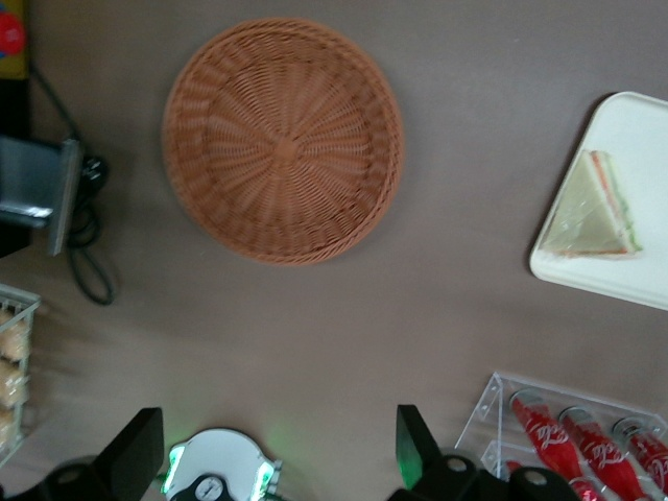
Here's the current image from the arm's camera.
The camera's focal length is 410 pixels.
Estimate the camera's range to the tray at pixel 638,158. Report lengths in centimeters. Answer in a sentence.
The scene depth at the tray at pixel 638,158 is 53.7 cm.
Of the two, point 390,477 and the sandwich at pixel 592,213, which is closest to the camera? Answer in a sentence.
Of point 390,477 and the sandwich at pixel 592,213, the lower depth value goes to the sandwich at pixel 592,213.
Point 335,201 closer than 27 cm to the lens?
No.
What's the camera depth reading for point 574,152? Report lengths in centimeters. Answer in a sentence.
Measured from the camera, point 574,152 is 54.0 cm away.
